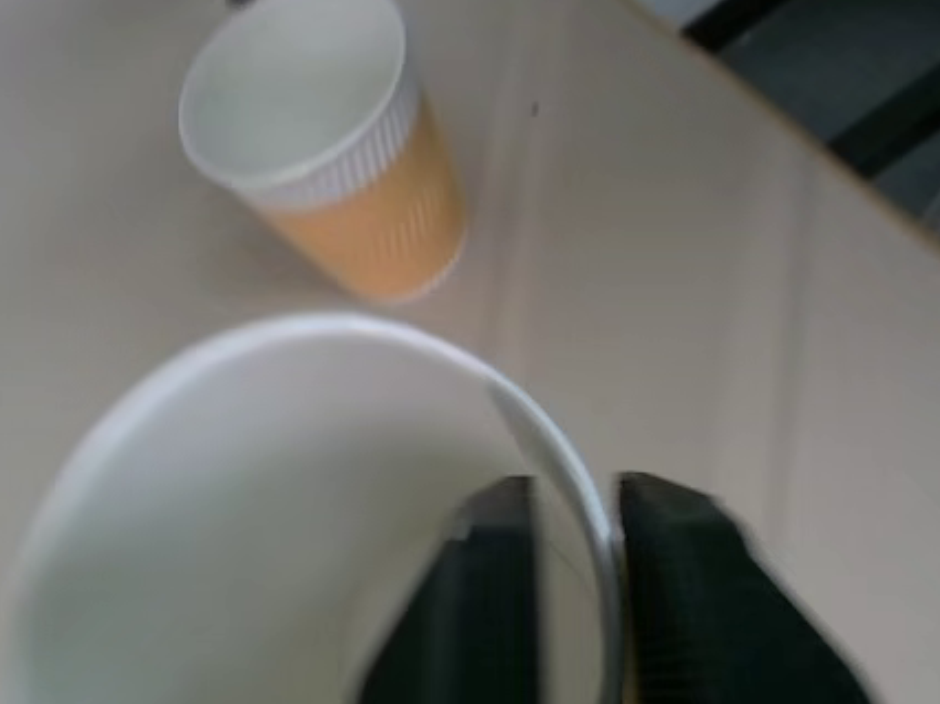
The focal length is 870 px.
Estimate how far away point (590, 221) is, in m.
0.299
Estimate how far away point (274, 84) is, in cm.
26.3
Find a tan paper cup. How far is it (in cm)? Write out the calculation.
Pixel: (374, 186)
Edges: (222, 183), (431, 113)
Apparent size = √((431 − 222)² + (183 − 113)²) = 220 px
Real size ≈ 6.3 cm
Distance = focal length × real size / apparent size = 870 × 6.3 / 220 = 24.9 cm
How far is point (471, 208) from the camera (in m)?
0.314
